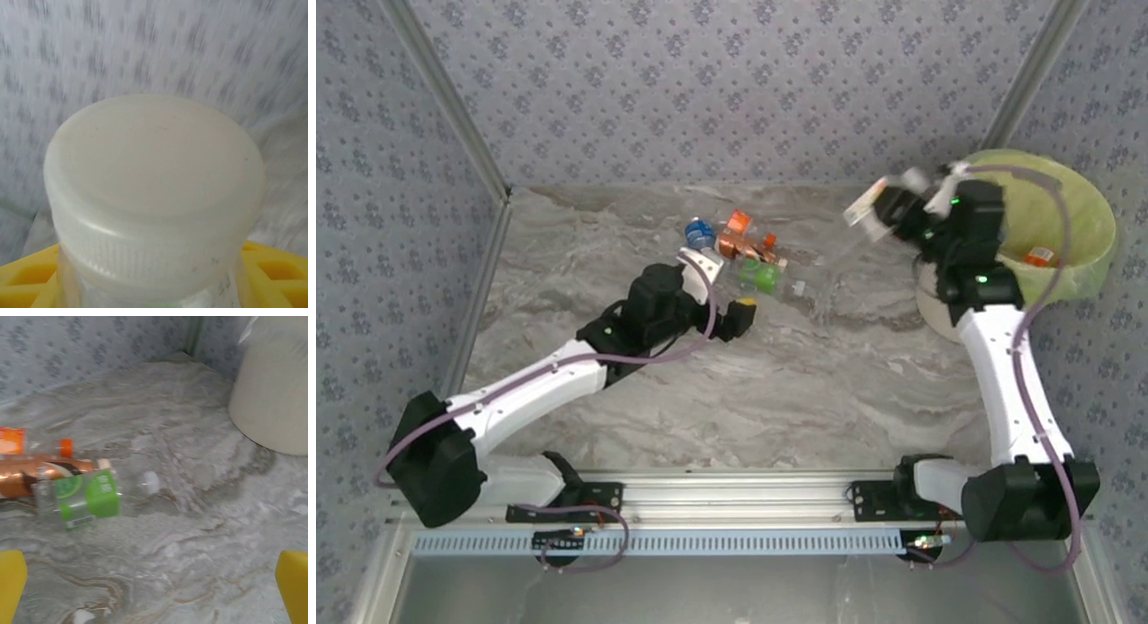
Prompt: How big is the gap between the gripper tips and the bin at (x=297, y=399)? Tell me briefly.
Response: approx 0.416 m

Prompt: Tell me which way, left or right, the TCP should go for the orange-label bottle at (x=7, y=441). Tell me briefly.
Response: Left, I think.

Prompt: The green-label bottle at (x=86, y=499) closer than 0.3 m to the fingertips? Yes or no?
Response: Yes.

